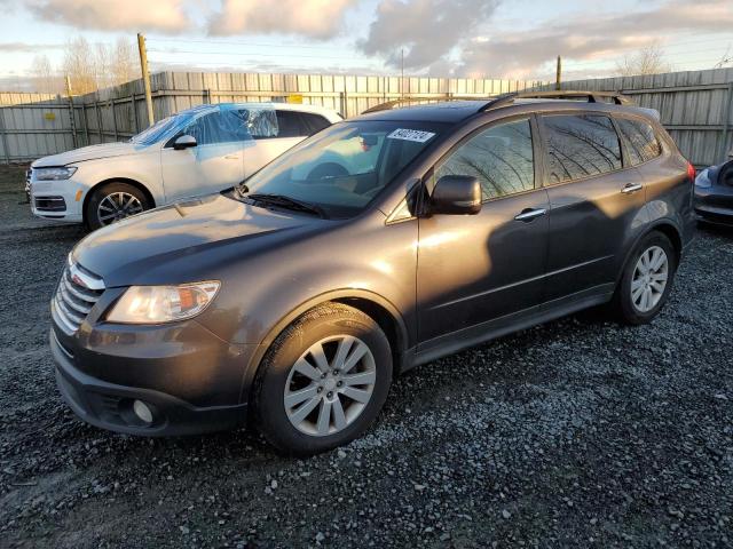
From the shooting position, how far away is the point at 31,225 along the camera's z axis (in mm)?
9383

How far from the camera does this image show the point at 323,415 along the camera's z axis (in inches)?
109

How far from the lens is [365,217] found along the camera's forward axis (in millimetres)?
2887

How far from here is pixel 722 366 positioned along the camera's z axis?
376cm

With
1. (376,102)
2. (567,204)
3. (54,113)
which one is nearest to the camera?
(567,204)

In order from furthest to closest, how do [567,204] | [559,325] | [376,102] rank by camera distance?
[376,102]
[559,325]
[567,204]

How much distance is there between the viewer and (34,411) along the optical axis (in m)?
3.22

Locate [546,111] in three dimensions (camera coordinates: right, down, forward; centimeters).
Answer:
(117, -106, 370)

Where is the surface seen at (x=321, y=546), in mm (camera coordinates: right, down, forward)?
(-178, 1070, 2234)

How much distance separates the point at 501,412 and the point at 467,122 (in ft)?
5.45

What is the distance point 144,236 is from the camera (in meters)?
2.89

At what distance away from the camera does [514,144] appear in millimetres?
3500

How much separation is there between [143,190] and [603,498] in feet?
22.9

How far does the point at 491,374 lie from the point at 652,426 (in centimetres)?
96

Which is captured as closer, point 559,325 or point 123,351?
point 123,351

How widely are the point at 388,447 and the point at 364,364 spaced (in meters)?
0.44

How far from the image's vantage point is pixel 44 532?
7.61 feet

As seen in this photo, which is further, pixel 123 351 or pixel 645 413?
pixel 645 413

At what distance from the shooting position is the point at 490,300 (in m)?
3.34

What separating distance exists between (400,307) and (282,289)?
0.68 m

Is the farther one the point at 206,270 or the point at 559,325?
the point at 559,325

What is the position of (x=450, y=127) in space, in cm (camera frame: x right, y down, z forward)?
(48, -84, 325)

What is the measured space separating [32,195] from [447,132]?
6487mm
